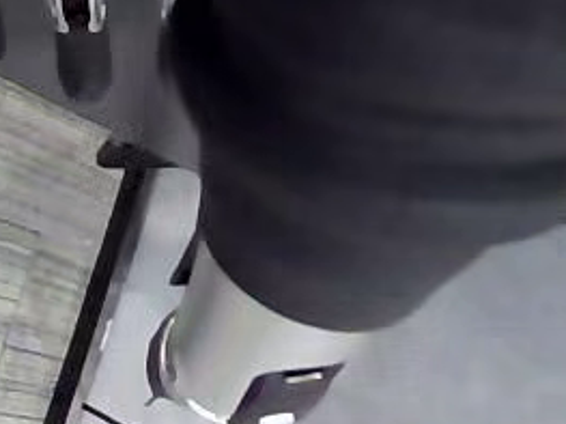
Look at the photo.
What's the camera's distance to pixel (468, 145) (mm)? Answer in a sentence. Relative to the camera, pixel (468, 145) sits at a depth of 76 millimeters.
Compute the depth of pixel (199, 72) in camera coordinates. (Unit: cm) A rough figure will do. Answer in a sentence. Pixel (199, 72) appears at a camera distance of 8 centimeters.
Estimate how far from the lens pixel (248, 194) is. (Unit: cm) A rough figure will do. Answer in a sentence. From the lens, pixel (248, 194) is about 9 centimeters away.
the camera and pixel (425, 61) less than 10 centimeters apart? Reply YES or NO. YES
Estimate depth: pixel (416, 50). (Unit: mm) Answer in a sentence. In this image, the depth of pixel (416, 50) is roughly 63 millimeters.
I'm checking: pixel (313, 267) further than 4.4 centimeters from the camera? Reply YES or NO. YES
